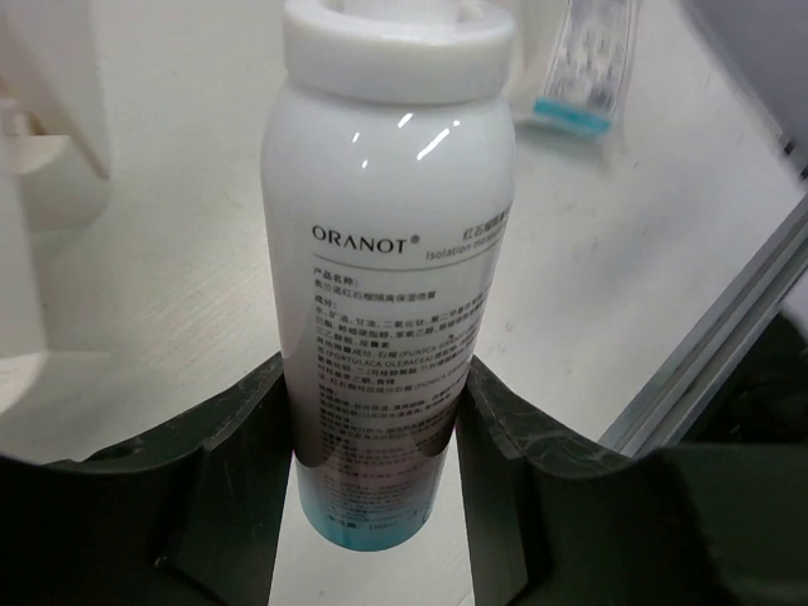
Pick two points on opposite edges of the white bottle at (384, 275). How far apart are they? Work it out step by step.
Actual size ≈ 4.2 cm
Endpoints: (273, 275), (493, 275)
Apparent size = 493 - 273 = 220 px
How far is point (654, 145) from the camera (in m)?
0.398
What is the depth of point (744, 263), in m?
0.413
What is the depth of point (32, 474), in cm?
4.2
